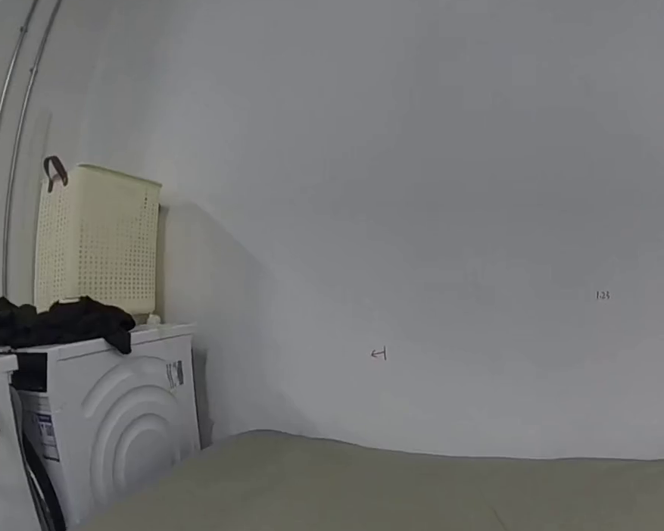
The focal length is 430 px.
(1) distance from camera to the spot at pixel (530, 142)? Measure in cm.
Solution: 113.5 cm
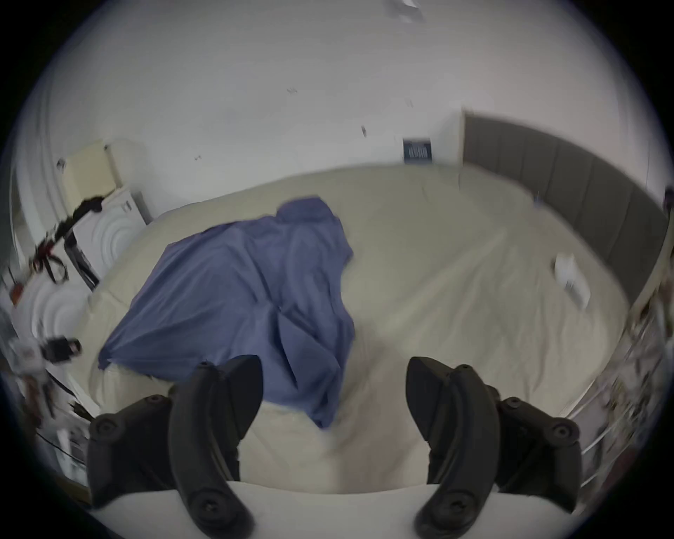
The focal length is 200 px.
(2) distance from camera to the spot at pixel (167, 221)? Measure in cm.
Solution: 84.1 cm
